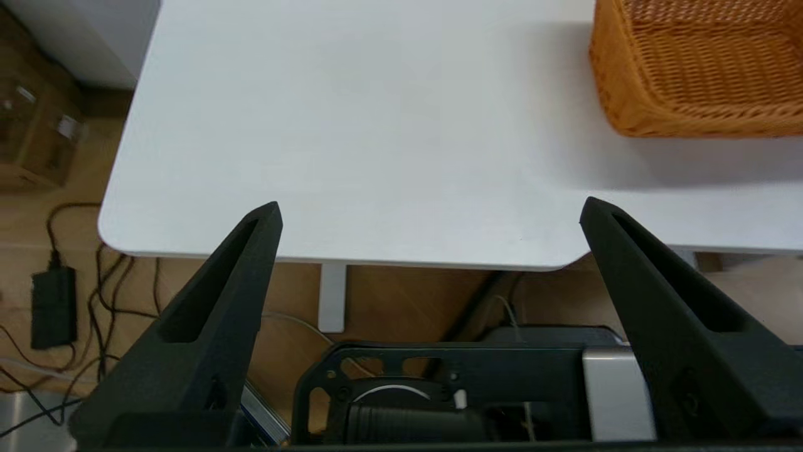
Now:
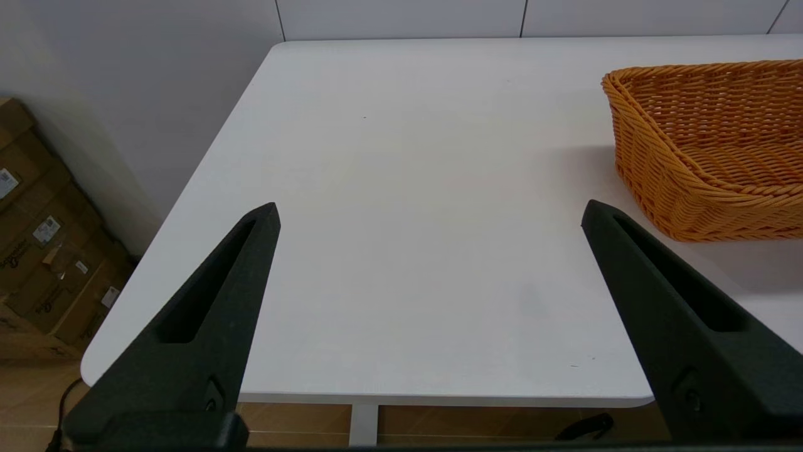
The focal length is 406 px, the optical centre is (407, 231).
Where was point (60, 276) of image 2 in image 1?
[7, 105]
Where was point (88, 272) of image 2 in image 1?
[35, 100]
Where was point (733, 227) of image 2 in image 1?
[667, 130]
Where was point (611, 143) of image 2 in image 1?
[589, 23]
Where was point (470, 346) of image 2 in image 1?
[431, 222]
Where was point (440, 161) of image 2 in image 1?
[417, 30]
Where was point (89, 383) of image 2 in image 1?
[115, 245]
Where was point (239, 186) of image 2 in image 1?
[210, 48]
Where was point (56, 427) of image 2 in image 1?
[52, 247]
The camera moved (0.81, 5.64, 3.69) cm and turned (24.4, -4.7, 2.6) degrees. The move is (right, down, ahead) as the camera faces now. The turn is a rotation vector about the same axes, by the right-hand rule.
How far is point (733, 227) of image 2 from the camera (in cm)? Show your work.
Match in image 1: (667, 130)
Lens distortion: small
Without the rotation = (667, 130) rotated by (-24.4, 4.7, -2.6) degrees = (710, 292)
Disparity in y = 292 - 227 = 65 px
Pixels from centre = 292 - 231 = 61 px
Depth = (focal length * move down - pixels from centre * move ahead) / disparity = (406 * 5.64 - 61 * 3.69) / 65 = (2289.84 - 225.09) / 65 = 2064.75 / 65 = 31.8 cm
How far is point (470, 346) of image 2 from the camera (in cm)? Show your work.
Match in image 1: (431, 222)
Lens distortion: small
Without the rotation = (431, 222) rotated by (-24.4, 4.7, -2.6) degrees = (473, 403)
Disparity in y = 403 - 346 = 57 px
Pixels from centre = 403 - 231 = 172 px
Depth = (focal length * move down - pixels from centre * move ahead) / disparity = (406 * 5.64 - 172 * 3.69) / 57 = (2289.84 - 634.68) / 57 = 1655.16 / 57 = 29.0 cm
